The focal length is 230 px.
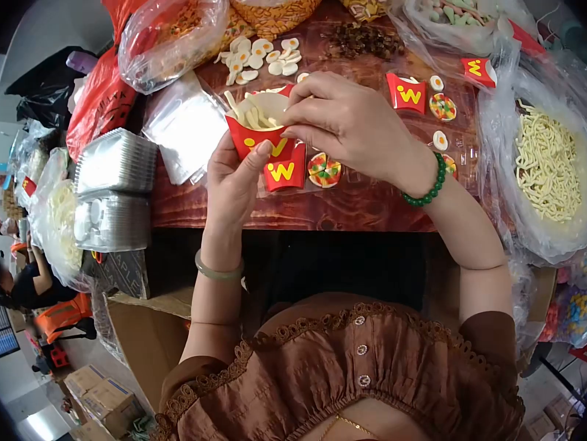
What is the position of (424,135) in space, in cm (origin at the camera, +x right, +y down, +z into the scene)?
(23.1, -15.1, 32.8)

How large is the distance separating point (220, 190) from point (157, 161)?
34.2 cm

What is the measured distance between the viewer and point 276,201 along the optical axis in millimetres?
391

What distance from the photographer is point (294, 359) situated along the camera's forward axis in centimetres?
18.7

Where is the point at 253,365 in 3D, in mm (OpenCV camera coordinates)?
(-38, 135, 176)

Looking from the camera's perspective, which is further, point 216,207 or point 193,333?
point 193,333

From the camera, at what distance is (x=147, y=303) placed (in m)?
0.46

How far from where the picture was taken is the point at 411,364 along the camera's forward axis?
0.550ft

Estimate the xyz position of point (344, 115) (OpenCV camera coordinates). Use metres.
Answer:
(0.037, -0.078, 0.150)

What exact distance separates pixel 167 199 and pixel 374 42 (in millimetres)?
551

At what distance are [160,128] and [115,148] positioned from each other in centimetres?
13.0

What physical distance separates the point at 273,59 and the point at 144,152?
1.109 ft

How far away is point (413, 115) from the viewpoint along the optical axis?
0.32 m

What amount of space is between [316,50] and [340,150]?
344 millimetres

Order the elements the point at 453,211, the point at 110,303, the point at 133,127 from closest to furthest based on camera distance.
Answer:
1. the point at 453,211
2. the point at 110,303
3. the point at 133,127

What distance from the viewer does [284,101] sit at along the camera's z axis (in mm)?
206

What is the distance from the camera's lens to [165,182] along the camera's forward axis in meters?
0.45

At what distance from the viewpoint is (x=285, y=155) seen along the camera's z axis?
0.825 feet

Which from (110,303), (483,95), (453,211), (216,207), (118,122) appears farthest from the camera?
(110,303)

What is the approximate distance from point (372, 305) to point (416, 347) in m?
0.07

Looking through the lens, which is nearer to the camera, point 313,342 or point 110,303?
point 313,342

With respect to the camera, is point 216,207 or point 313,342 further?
point 216,207

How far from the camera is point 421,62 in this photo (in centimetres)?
31.5
